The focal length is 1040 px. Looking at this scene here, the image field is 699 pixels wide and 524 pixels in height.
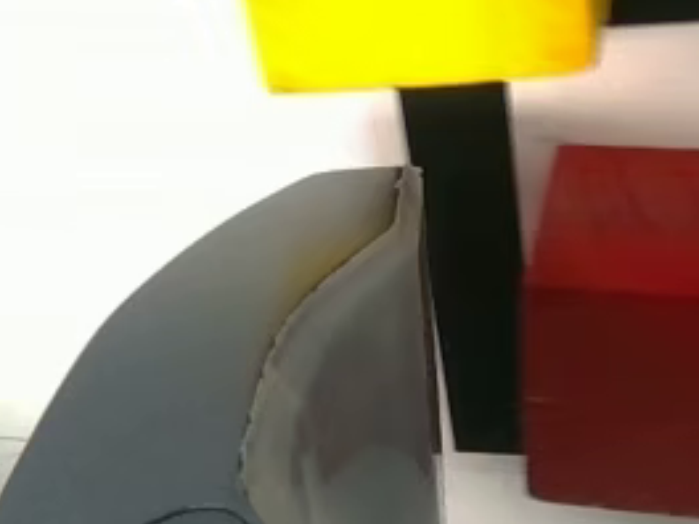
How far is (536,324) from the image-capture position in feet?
0.460

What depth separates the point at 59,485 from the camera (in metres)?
0.080

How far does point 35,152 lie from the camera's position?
19.4cm

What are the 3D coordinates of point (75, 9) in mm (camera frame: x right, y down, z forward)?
(-45, -42, 174)

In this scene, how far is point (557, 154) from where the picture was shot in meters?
0.162

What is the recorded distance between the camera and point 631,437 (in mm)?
146

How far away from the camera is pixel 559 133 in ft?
0.536

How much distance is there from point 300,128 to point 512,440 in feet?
0.249

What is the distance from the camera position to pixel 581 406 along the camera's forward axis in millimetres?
145

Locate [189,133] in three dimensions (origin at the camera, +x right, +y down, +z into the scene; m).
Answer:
(-0.028, -0.022, 0.182)

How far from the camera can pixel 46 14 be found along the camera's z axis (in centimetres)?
17.6

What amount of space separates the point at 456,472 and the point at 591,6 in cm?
12.4

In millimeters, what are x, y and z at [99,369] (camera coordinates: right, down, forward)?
(-22, 9, 91)

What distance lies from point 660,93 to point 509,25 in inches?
2.04

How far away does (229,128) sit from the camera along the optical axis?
17.9cm

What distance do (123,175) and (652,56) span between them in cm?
9.6
